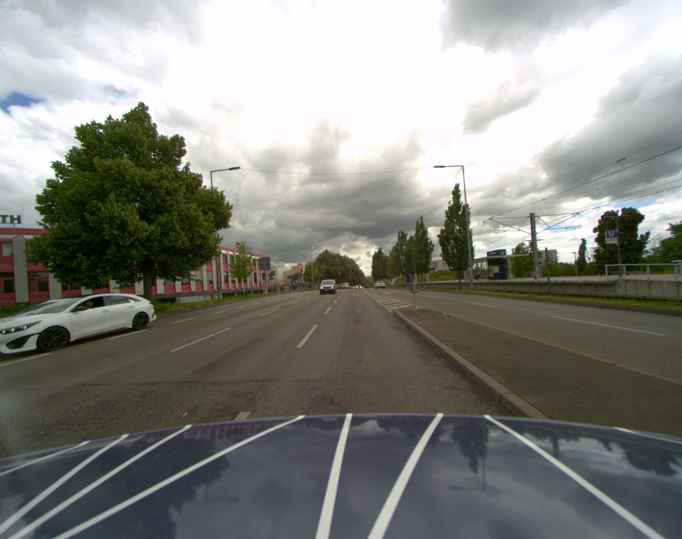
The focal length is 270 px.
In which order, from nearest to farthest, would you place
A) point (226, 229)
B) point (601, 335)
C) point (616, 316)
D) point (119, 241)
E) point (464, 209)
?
point (601, 335) → point (616, 316) → point (119, 241) → point (226, 229) → point (464, 209)

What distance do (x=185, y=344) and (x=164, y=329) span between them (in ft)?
11.6

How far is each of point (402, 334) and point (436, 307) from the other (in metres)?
6.74

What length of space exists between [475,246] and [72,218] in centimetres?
2836

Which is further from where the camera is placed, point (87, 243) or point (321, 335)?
point (87, 243)

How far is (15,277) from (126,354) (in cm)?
3365

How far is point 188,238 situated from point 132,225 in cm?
312

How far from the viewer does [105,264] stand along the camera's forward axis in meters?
13.8

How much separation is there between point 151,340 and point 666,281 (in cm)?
2477

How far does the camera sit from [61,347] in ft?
23.9

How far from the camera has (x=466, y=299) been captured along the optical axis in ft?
56.4

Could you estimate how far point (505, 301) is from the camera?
15.0 metres

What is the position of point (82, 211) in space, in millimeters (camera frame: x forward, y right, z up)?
(13925, -12788, 2826)

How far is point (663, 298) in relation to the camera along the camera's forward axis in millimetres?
13701

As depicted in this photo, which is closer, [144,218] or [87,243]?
[87,243]

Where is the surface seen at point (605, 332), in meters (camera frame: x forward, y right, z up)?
(6.88, 7.13, -1.69)

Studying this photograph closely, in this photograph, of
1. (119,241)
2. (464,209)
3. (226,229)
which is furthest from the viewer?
(464,209)

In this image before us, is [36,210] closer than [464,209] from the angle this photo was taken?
Yes

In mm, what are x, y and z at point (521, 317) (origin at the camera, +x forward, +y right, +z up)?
(9651, 6739, -1803)

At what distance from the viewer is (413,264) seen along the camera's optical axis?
40.9 m

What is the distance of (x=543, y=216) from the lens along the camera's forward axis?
25.3 metres

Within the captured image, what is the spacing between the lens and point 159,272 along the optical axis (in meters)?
18.6

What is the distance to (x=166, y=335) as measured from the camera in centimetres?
908
